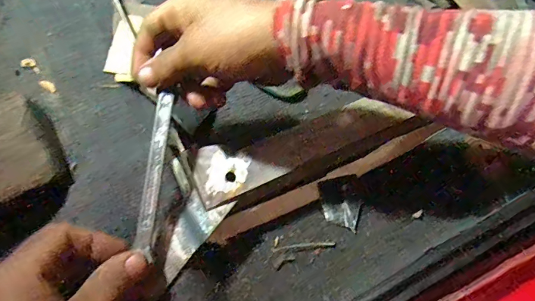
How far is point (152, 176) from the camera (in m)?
0.28
